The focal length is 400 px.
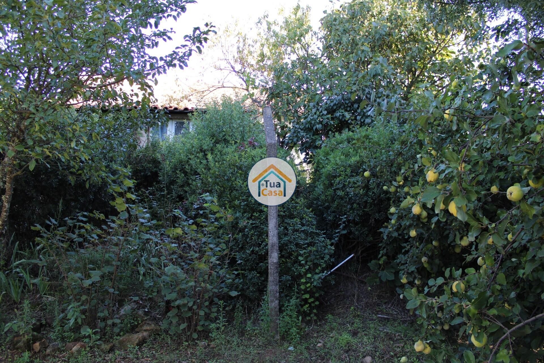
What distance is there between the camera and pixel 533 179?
194cm

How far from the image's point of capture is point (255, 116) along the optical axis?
7844 millimetres

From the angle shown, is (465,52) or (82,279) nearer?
(82,279)

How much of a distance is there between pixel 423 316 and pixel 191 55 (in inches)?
142

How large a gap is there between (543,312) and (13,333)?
428 centimetres

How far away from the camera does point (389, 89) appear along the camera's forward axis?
407cm

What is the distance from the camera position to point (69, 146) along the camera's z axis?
385cm

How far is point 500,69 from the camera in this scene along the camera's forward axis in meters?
2.86

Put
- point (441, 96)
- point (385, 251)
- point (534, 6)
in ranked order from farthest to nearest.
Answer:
1. point (385, 251)
2. point (534, 6)
3. point (441, 96)

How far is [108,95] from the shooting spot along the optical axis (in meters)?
3.74

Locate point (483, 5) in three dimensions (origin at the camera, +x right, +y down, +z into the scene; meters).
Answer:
(2.13, -1.77, 4.07)

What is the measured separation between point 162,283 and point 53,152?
159cm

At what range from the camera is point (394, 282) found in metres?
4.50

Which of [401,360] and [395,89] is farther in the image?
[395,89]

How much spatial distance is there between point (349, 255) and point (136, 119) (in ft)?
10.6

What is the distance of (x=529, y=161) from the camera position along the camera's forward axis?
2053 mm

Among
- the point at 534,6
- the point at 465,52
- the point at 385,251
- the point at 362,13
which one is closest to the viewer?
the point at 534,6

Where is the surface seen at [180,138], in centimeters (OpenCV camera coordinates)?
(-178, -83, 788)

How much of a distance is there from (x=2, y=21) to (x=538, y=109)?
12.8ft

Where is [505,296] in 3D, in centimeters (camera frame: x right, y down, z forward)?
(132, 65, 229)

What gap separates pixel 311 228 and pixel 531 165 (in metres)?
2.75

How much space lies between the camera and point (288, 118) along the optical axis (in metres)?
5.26
